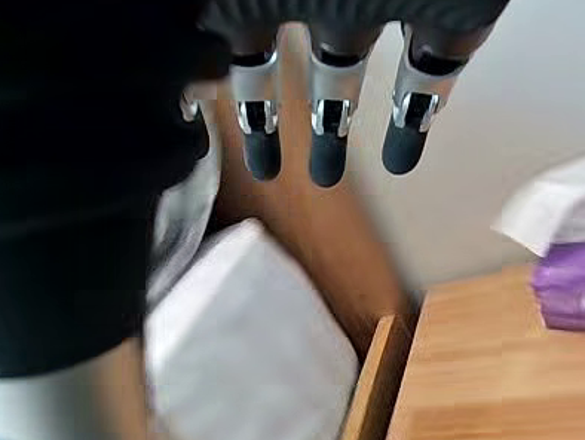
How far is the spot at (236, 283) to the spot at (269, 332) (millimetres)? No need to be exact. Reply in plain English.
It comes to 64 millimetres.
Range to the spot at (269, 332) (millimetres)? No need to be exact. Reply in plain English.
Close to 476 millimetres.
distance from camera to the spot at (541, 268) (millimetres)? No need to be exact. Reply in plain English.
It's about 431 millimetres away.
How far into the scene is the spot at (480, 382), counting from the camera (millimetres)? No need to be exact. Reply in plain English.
Roughly 443 millimetres from the viewpoint.
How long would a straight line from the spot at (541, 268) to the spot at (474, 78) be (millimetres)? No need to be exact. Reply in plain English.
About 212 millimetres.
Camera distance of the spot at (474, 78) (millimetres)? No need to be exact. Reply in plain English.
About 498 millimetres.
